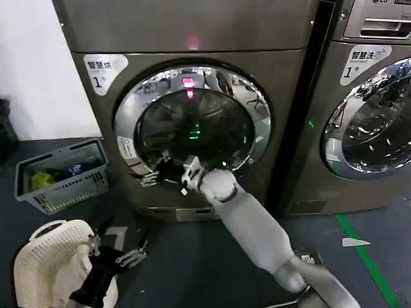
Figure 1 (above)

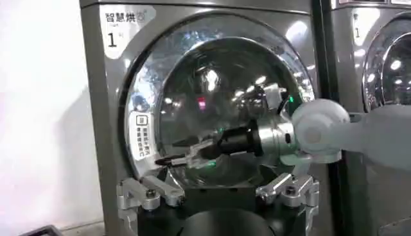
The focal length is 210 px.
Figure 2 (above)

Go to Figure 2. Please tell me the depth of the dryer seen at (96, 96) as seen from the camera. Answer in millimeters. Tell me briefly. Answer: Close to 460 millimetres.
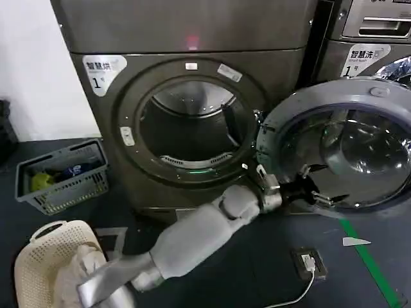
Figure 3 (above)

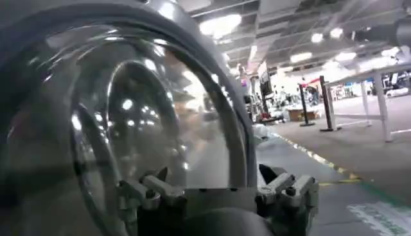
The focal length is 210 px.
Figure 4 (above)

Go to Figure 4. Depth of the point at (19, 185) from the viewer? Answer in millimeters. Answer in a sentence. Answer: It's roughly 218 millimetres from the lens.
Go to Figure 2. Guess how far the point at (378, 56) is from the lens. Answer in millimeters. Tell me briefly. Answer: 655 millimetres or so.
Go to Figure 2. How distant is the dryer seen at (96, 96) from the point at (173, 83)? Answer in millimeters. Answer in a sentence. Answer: I'd say 172 millimetres.
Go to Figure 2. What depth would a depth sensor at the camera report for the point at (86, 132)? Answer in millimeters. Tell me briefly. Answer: Close to 972 millimetres.
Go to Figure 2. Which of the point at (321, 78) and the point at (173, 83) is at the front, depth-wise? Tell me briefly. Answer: Should be the point at (173, 83).
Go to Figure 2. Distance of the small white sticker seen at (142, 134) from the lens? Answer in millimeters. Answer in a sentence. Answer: It's about 460 millimetres away.
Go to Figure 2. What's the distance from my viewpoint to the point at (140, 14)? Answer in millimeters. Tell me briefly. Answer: About 477 millimetres.
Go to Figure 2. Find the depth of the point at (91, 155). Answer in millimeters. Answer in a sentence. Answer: That's 986 millimetres.
